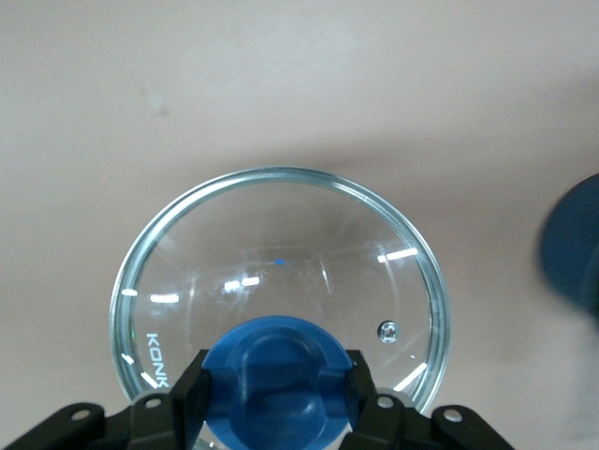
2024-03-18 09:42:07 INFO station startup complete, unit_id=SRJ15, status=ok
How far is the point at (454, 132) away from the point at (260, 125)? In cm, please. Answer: The distance from the point at (454, 132) to the point at (260, 125) is 18.7 centimetres.
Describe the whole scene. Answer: A round, see-through lid with a blue knob lies on a plain, pale surface, reflecting bright lights. Black gripper fingers reach in from the bottom edge on either side of the knob. A dark blue object is partly visible at the right edge.
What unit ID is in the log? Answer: The unit ID is SRJ15.
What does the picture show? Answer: The picture shows a clear round lid with a blue knob between the black fingers of a gripper, on a pale surface.
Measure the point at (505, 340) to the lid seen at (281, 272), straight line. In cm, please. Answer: The real-world distance between the point at (505, 340) and the lid seen at (281, 272) is approximately 29.3 centimetres.
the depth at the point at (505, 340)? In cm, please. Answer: The estimated depth of the point at (505, 340) from the camera is 42.9 centimetres.
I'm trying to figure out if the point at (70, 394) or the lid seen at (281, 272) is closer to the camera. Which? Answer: From the camera's viewpoint, the closer of the point at (70, 394) and the lid seen at (281, 272) is the lid seen at (281, 272).
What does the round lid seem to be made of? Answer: It seems to be mostly clear glass.
